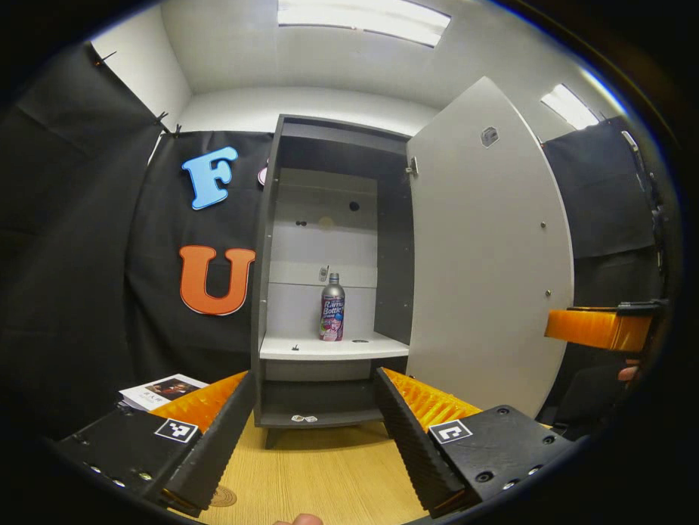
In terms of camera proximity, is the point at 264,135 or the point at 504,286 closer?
the point at 504,286

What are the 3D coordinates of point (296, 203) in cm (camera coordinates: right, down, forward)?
(-16.9, -21.8, 75.2)

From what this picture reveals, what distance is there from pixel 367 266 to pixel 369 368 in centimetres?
37.4

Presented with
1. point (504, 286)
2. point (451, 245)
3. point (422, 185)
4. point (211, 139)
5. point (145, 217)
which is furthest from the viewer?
point (211, 139)

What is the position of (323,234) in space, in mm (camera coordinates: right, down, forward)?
(-80, -100, 757)

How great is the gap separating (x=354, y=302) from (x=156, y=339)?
30.62 inches

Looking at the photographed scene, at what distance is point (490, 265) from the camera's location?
12.66 inches

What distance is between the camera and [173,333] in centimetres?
68.2

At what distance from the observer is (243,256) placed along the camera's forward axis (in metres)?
0.838

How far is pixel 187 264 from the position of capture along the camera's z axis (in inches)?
29.55

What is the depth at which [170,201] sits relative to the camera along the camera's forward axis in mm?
763

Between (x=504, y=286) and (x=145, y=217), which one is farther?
(x=145, y=217)

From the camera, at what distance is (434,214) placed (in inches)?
18.50

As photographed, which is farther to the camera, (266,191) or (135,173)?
(135,173)

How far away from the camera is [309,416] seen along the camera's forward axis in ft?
1.471

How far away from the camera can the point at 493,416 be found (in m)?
0.069

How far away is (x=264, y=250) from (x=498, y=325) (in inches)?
16.94

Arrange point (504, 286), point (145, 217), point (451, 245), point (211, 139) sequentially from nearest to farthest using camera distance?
point (504, 286), point (451, 245), point (145, 217), point (211, 139)

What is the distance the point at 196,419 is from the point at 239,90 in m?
2.179

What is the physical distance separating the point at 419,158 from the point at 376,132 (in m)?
0.149

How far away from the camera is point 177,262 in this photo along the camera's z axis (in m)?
0.737

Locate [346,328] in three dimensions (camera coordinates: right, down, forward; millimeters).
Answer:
(-6, 234, 728)

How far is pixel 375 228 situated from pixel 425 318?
0.429 meters
